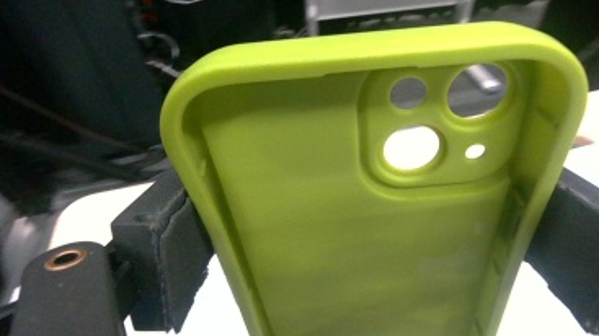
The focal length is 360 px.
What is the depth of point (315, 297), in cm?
9.6
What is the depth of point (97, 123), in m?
1.096
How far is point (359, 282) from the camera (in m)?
0.093
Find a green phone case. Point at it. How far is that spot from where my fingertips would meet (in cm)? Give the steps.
Where the fingertips would meet: pixel (363, 172), depth ≈ 11.4 cm
Green phone case: pixel (371, 198), depth ≈ 7.9 cm
Ahead = object depth - fingertip depth = 7.9 - 11.4 = -3.5 cm
Right of the fingertips ≈ -0.1 cm
Down from the fingertips ≈ 0.4 cm
Straight-line distance = sqrt(ahead^2 + right^2 + down^2) = sqrt((-3.5)^2 + (-0.1)^2 + 0.4^2) = 3.5 cm
